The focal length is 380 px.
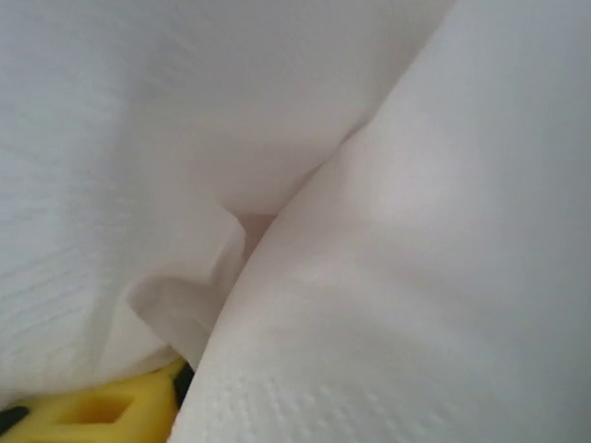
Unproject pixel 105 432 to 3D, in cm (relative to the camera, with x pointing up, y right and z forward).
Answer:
(-3.2, -2.9, 5.7)

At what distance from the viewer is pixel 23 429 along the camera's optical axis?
5.8 cm

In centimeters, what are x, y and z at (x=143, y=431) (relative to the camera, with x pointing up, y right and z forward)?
(-3.4, -2.5, 6.1)

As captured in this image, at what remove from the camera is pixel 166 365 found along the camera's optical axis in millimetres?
81

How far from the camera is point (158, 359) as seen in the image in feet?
0.261

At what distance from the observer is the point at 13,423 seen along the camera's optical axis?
5.9cm

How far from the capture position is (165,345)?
8.0 cm

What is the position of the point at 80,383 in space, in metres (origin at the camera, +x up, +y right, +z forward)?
(-0.030, -0.040, 0.070)

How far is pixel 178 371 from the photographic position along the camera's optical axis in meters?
0.079

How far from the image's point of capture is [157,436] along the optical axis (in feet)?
0.217

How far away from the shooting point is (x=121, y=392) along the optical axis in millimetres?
70

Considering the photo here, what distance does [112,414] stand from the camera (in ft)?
0.232
